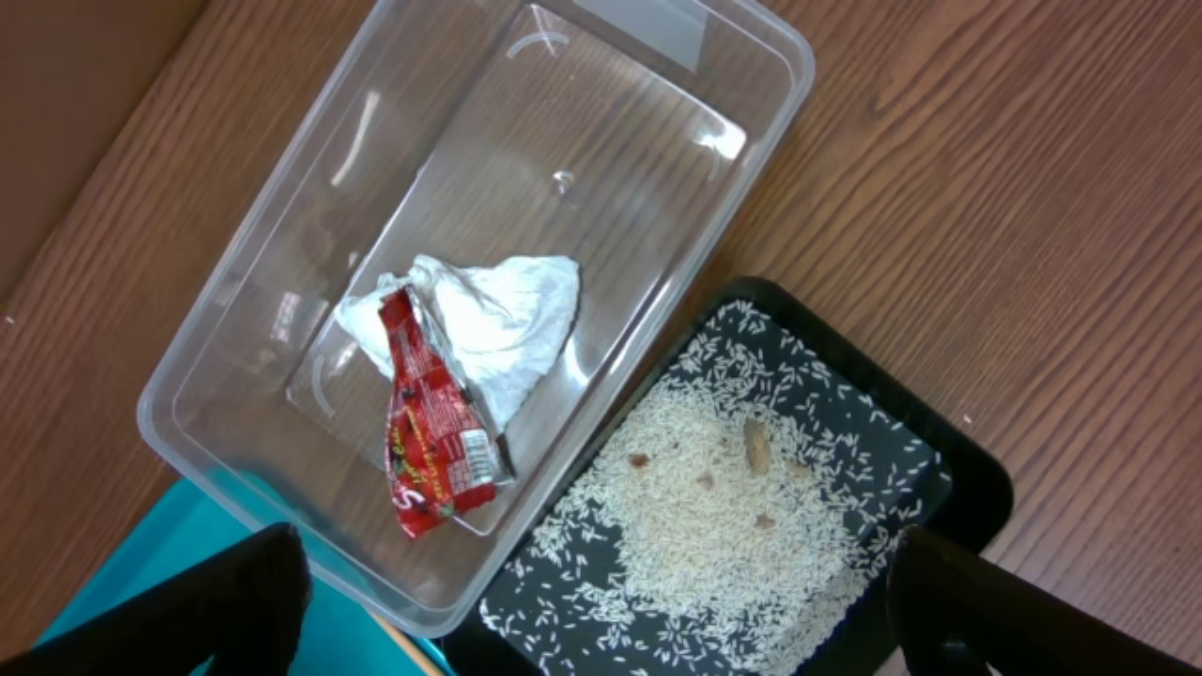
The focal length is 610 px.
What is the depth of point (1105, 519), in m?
0.336
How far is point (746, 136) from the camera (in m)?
0.355
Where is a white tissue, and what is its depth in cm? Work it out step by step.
Location: (502, 307)
Opposite edges: (384, 274), (556, 355)
Apparent size = √((556 - 384)² + (355 - 274)²) = 190 px
Actual size ≈ 11.3 cm
Depth = focal length · actual size / apparent size = 610 · 11.3 / 190 = 36.3 cm
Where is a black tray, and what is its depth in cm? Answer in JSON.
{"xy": [970, 494], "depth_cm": 32.9}
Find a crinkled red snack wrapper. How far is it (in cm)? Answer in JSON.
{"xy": [444, 466], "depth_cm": 34.2}
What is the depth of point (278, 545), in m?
0.088
